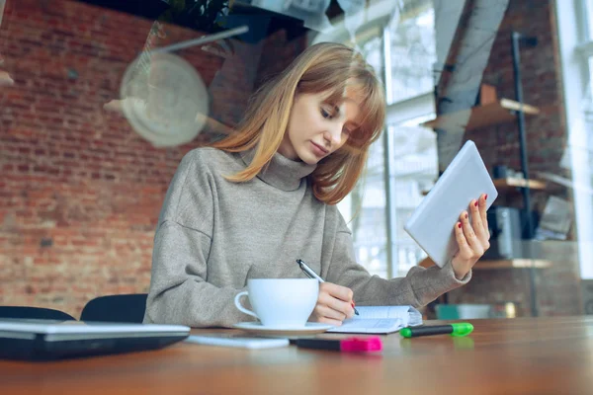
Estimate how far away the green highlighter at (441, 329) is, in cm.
72.5
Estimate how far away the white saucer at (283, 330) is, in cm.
65.2
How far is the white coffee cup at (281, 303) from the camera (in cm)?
68.1
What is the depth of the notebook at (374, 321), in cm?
90.6
